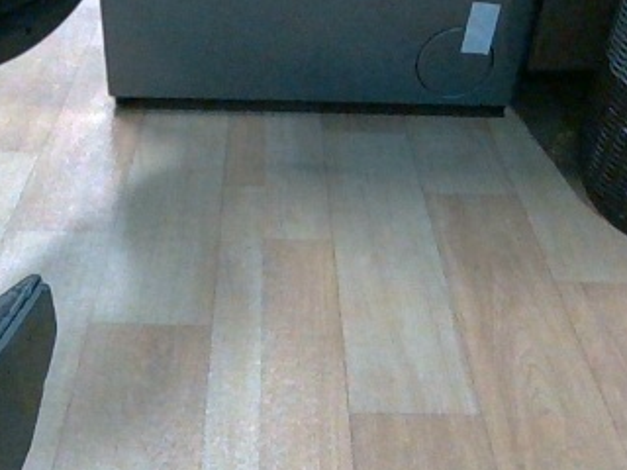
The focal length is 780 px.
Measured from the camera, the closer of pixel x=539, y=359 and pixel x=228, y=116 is pixel x=539, y=359.
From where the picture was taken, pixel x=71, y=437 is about 0.706 m away.
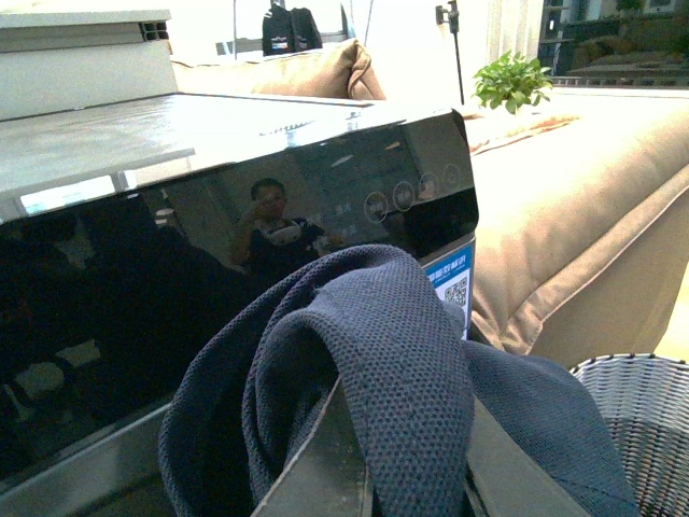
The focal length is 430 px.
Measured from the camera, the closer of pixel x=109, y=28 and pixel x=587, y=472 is pixel x=587, y=472.
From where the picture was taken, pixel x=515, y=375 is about 0.121 m away.
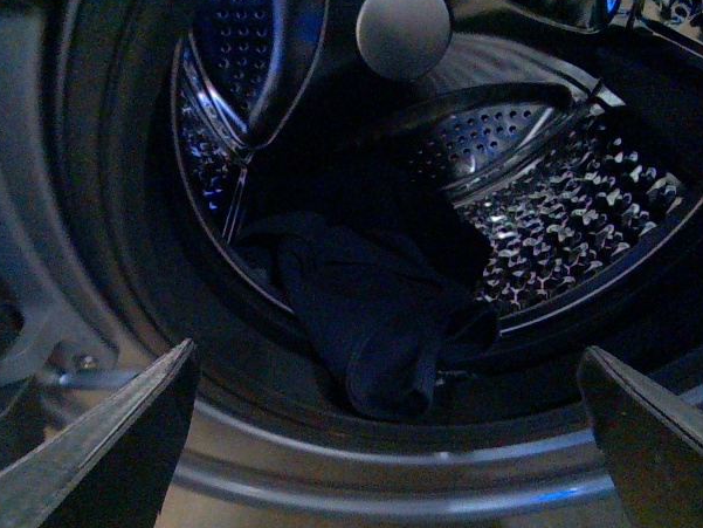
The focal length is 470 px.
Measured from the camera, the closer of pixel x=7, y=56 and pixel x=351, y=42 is pixel x=7, y=56.
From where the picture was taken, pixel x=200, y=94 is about 0.558 m away.
